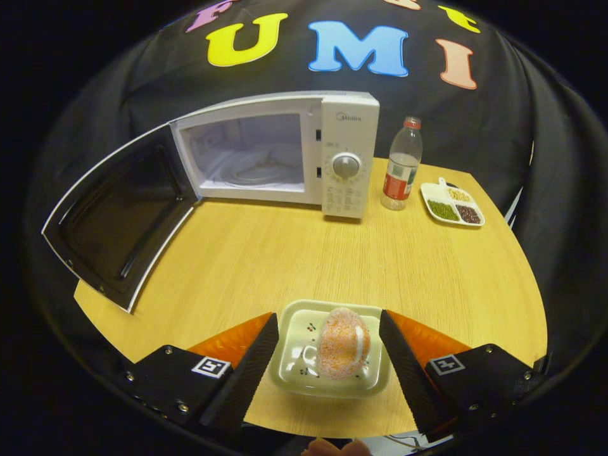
Say how much deeper the spot at column 188, row 254 sits than the plate at column 301, row 373.
Answer:
That's about 158 millimetres.
So how far away from us is the spot at column 227, row 151 in this picture?
Answer:
The spot at column 227, row 151 sits about 509 millimetres away.
Give the depth of the spot at column 327, row 335 relative to the camera.
Answer:
183 millimetres, roughly.
Check if the spot at column 291, row 233 is closer to camera than the spot at column 495, row 175. Answer yes or no.
Answer:
Yes
Q: distance between the spot at column 495, row 175 and the plate at column 301, row 373?
Answer:
I get 976 millimetres.
What's the distance from my viewpoint to the spot at column 248, row 375?
Answer:
Close to 73 millimetres.
I'm wondering how far the spot at column 291, row 233 is from the spot at column 482, row 309.
Answer:
Estimated: 368 millimetres.
How far from the spot at column 248, row 375 is the spot at column 188, row 254?
Answer:
Just about 331 millimetres.
